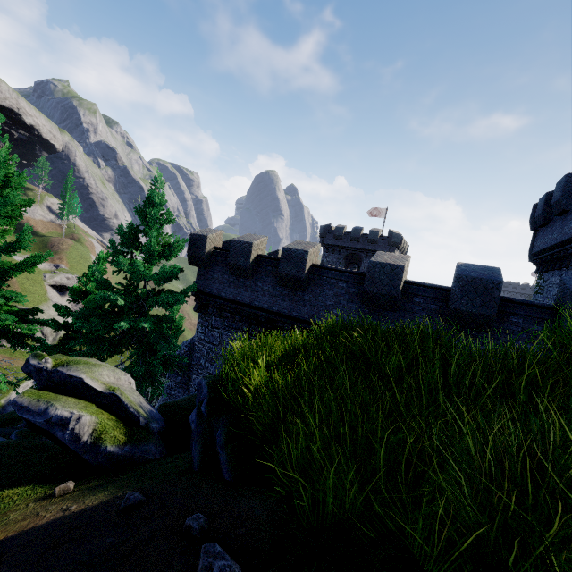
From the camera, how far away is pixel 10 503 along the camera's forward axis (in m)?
3.84

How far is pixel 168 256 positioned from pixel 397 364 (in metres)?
13.1

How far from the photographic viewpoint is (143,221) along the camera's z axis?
1347 centimetres

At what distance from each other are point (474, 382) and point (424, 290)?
7.69m

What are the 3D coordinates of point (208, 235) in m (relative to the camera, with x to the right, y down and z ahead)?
(-4.15, -2.71, 15.35)

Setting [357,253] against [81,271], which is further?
[81,271]

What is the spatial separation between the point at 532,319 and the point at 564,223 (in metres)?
9.21

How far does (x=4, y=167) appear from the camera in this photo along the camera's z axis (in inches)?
403

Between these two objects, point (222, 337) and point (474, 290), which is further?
point (222, 337)

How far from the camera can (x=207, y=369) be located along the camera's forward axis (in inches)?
647

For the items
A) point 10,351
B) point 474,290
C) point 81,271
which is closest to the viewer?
point 474,290

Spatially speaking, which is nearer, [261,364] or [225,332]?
[261,364]

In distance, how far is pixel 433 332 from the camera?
474 centimetres

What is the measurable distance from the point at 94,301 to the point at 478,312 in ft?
60.4

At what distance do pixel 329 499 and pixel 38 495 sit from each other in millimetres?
4381

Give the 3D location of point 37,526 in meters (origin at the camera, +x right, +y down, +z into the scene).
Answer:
(-2.69, 2.61, 3.09)

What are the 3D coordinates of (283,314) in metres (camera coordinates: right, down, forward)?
(-0.11, 1.33, 13.52)

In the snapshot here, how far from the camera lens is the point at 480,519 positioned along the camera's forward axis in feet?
5.99

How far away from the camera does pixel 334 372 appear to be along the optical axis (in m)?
4.35

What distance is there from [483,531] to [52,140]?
109m

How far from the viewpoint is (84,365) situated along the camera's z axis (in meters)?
5.78

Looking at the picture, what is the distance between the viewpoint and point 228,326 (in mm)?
15781

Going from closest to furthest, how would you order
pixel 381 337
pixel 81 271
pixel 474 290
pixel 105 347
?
1. pixel 381 337
2. pixel 474 290
3. pixel 105 347
4. pixel 81 271
